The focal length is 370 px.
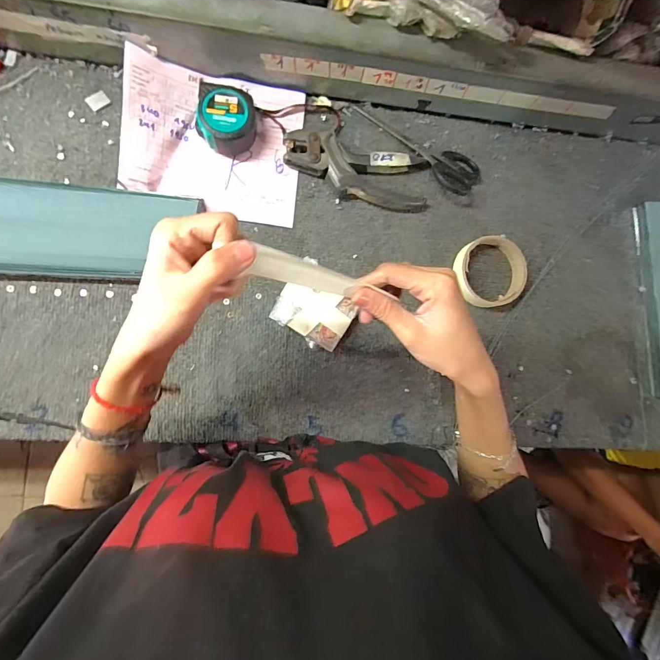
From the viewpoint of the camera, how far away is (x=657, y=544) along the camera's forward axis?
0.716 metres

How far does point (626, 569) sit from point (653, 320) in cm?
112.2

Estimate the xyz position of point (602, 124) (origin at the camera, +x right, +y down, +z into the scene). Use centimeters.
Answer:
(35.5, -26.7, 48.0)

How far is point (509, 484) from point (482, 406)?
10.4 centimetres

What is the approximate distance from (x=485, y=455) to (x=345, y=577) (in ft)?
0.646

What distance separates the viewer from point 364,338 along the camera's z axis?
1.449 feet

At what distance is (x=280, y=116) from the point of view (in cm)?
43.6

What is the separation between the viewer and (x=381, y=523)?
23.3 cm

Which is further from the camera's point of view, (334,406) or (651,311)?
(651,311)

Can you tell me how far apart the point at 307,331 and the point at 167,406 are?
17.4 centimetres

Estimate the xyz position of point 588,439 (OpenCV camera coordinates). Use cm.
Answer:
(33.2, 14.0, 47.8)

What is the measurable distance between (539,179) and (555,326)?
0.636 ft

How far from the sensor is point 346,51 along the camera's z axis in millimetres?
377

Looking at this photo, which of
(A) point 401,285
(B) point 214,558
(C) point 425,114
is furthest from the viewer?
(C) point 425,114

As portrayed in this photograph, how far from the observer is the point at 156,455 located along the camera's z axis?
506 mm

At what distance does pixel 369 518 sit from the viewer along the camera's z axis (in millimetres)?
237

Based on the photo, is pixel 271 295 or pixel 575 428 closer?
pixel 271 295

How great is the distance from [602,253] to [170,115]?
22.19 inches

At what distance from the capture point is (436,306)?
263 mm

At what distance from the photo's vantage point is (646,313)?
48.9cm

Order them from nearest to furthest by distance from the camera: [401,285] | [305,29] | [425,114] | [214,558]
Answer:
[214,558], [401,285], [305,29], [425,114]

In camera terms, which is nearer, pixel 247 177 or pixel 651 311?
pixel 247 177

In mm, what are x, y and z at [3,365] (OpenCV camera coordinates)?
(-341, 36, 386)
